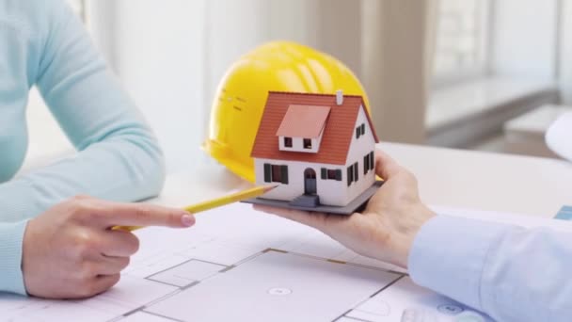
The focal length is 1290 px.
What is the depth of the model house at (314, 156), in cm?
104.6
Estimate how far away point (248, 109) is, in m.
1.333
